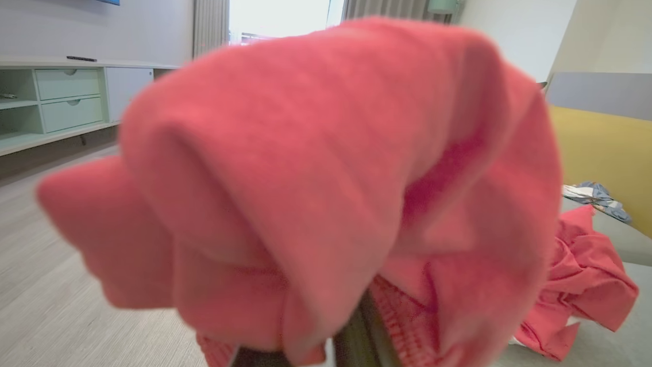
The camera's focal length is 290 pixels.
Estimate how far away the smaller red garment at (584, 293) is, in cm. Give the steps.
True size: about 13.0 cm
Opposite edges: (559, 360), (606, 236)
Apparent size = sqrt((606 - 559)^2 + (360 - 236)^2) = 133 px
Distance = focal length * true size / apparent size = 290 * 13.0 / 133 = 28.3 cm
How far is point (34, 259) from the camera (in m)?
0.818
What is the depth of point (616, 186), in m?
0.909
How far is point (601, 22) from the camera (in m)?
1.711
